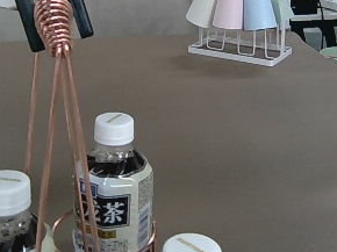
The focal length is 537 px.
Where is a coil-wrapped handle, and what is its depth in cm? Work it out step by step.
Position in the image: (52, 18)
Edges: (36, 24), (72, 24)
Span in pixels = 72 − 36 = 36 px
Physical span ≈ 1.9 cm
Depth = focal length × physical span / span in pixels = 537 × 1.9 / 36 = 28.3 cm
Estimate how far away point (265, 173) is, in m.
0.77
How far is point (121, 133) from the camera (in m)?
0.42
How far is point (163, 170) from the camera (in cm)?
78.0
